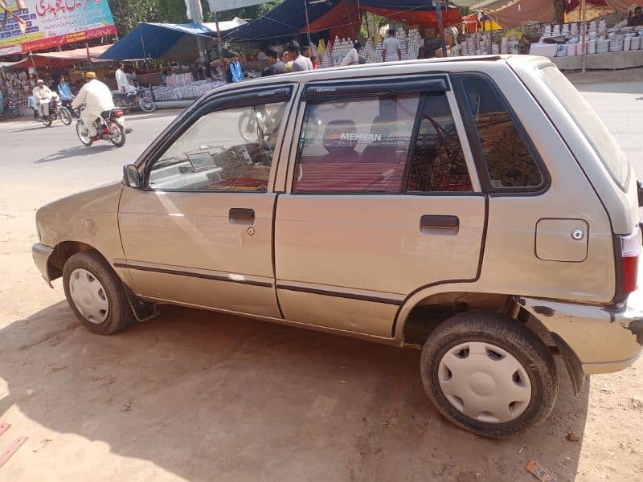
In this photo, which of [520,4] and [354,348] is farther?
[520,4]

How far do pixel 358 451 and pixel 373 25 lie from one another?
1029 inches

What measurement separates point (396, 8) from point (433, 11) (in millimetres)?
1360

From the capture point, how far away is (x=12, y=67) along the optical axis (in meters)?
29.4

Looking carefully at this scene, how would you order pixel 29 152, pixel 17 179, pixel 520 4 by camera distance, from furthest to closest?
pixel 520 4 → pixel 29 152 → pixel 17 179

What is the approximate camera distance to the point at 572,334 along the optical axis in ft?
7.43

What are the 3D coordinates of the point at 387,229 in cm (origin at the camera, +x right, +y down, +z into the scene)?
(32, -6, 254)

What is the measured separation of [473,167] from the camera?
2.39m

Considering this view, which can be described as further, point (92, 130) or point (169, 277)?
point (92, 130)

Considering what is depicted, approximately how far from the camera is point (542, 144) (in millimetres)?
2250

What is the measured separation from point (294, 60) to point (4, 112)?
2454 cm

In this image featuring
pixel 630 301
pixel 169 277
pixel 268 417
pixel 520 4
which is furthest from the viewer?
pixel 520 4

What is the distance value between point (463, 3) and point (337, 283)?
19.3m

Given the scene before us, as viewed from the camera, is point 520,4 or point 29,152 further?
point 520,4

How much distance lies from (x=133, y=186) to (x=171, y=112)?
17722mm

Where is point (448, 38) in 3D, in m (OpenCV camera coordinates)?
(4.59, -7.33, 19.02)

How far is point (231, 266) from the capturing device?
3.09 metres

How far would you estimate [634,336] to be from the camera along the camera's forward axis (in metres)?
2.20

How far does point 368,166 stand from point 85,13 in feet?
102

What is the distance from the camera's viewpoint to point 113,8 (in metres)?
36.8

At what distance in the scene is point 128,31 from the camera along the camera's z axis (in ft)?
122

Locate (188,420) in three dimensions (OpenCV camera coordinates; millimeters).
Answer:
(-737, 995, 2904)

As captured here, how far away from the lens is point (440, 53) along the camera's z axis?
61.2ft
